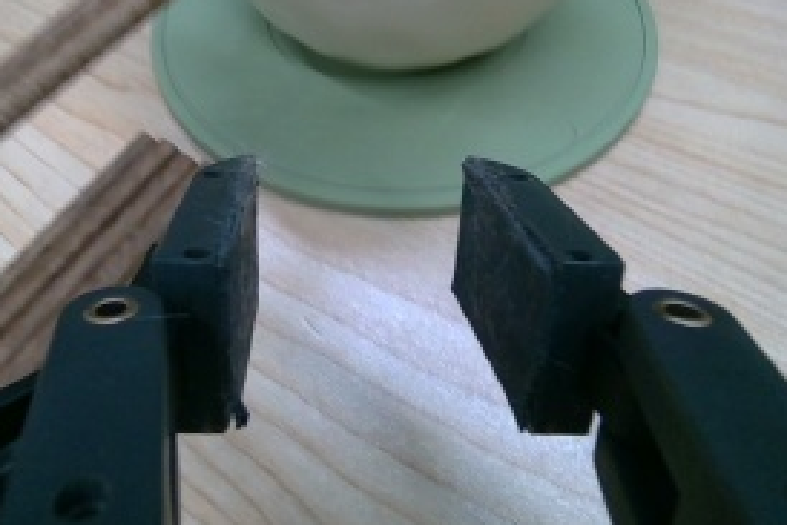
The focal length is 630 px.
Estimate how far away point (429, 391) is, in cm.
13.6
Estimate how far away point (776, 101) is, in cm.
17.8
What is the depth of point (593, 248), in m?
0.07
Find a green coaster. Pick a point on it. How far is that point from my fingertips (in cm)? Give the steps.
Where the fingertips would meet: pixel (358, 225), depth ≈ 11.2 cm
Green coaster: pixel (357, 136), depth ≈ 17.5 cm
Ahead = object depth - fingertip depth = 17.5 - 11.2 = 6.3 cm
Right of the fingertips ≈ 0.5 cm
Down from the fingertips ≈ -2.1 cm
Total distance = sqrt(ahead^2 + right^2 + down^2) = sqrt(6.3^2 + 0.5^2 + (-2.1)^2) = 6.7 cm
